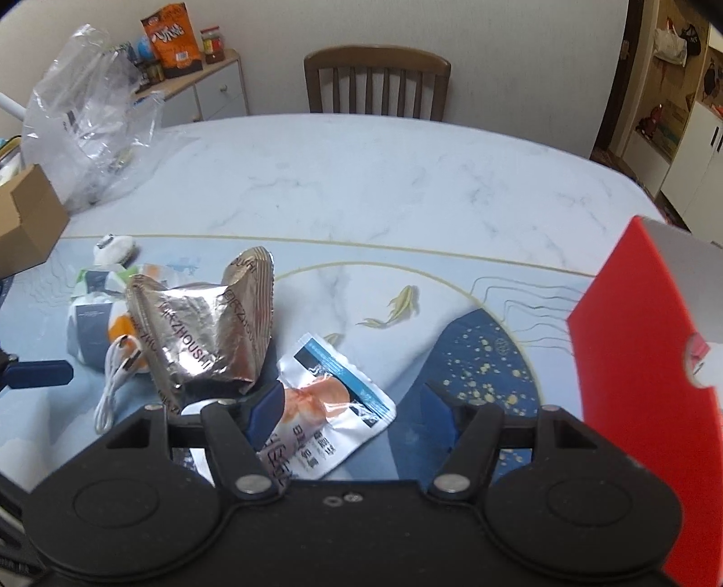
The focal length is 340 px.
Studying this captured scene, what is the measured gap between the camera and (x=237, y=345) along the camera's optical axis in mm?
178

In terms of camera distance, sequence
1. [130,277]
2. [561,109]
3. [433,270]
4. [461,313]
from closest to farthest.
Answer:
1. [130,277]
2. [461,313]
3. [433,270]
4. [561,109]

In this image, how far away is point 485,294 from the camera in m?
0.247

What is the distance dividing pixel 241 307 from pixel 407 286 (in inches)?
4.94

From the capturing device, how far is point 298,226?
297 millimetres

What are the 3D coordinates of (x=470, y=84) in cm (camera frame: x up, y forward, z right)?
(72.1, 85.9, 37.0)

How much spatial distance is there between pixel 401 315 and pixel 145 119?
554 millimetres

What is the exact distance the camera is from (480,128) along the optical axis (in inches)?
38.55

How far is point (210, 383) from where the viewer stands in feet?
0.572

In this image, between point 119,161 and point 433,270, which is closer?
point 433,270

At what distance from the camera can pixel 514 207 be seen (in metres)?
0.316

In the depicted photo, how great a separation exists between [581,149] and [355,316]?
1.238 metres

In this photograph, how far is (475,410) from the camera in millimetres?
96

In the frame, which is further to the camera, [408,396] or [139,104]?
[139,104]

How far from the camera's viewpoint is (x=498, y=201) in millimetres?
322

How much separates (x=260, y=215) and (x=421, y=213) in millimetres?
156

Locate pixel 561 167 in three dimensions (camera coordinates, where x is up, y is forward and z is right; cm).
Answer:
(20.2, 38.3, 29.4)
